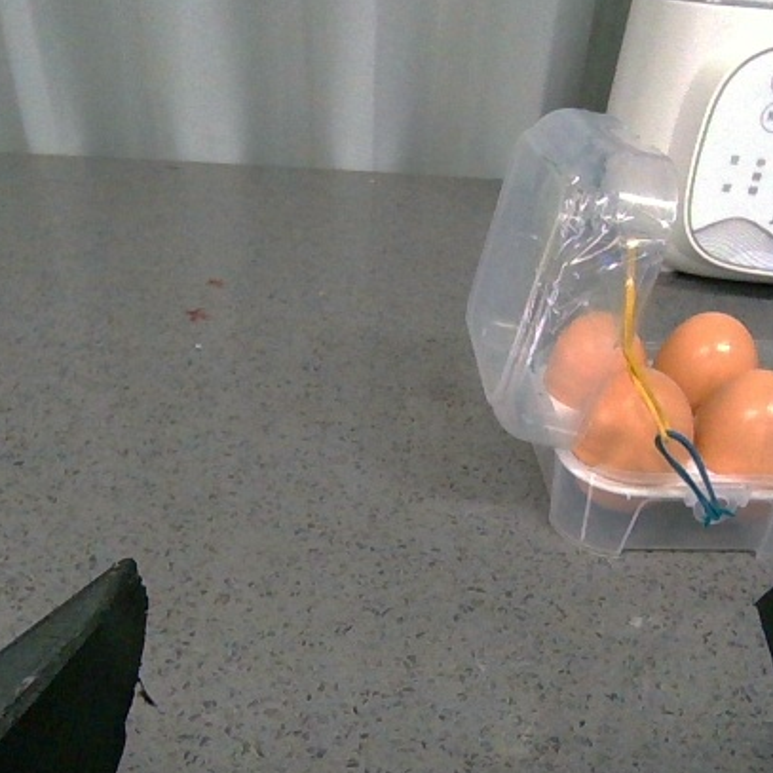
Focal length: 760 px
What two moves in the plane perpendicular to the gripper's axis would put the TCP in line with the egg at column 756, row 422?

11.5 cm to the right and 5.5 cm down

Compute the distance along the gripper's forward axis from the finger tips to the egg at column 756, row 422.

14.2 cm

